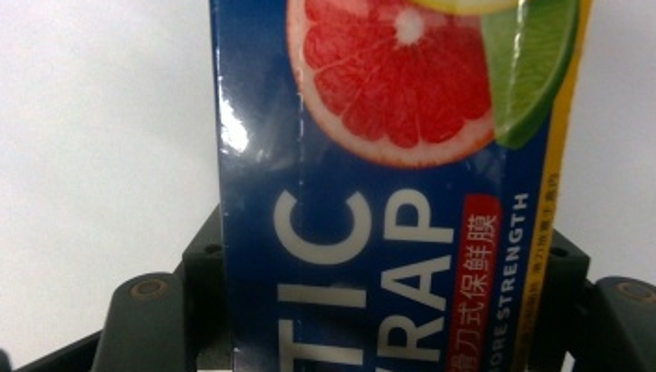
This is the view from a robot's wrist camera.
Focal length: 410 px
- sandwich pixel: Not visible
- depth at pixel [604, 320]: 6.4 centimetres
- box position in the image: [396, 207]
